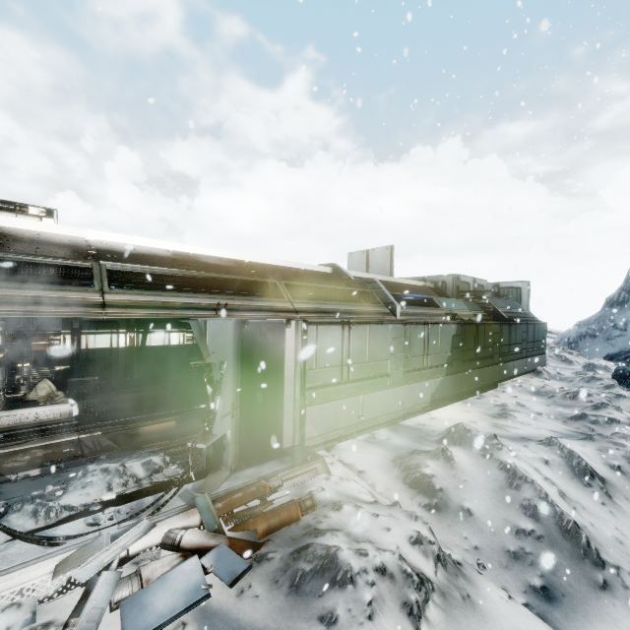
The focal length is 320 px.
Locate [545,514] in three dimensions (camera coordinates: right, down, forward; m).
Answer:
(3.79, 3.27, 5.17)

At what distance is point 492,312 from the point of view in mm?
14047

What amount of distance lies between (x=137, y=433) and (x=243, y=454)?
412 cm

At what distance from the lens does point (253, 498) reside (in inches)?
194

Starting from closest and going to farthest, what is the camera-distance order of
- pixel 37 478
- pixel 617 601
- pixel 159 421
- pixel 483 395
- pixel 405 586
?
pixel 405 586 → pixel 617 601 → pixel 37 478 → pixel 159 421 → pixel 483 395

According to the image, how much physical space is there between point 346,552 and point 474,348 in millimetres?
10402

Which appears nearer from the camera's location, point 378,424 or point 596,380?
point 378,424

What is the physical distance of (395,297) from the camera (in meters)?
17.7

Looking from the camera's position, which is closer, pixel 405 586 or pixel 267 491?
pixel 405 586

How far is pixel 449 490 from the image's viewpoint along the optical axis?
5789 millimetres

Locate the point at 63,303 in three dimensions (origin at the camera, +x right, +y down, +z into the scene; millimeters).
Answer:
(-3531, -159, 4422)

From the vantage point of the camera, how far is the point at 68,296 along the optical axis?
179 inches

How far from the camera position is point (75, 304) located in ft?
14.8

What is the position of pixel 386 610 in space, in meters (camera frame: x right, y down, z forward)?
(0.72, 2.99, 3.18)

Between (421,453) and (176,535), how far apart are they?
192 inches

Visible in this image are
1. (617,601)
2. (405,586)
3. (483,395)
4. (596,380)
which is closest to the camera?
(405,586)

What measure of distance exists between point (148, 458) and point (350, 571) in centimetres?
413

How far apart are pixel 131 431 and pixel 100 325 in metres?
4.90

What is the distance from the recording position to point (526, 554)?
4.69m

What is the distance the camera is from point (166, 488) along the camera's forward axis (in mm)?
5000

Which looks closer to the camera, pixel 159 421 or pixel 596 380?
pixel 159 421

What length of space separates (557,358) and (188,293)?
25.4 meters

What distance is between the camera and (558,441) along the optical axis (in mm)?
7449
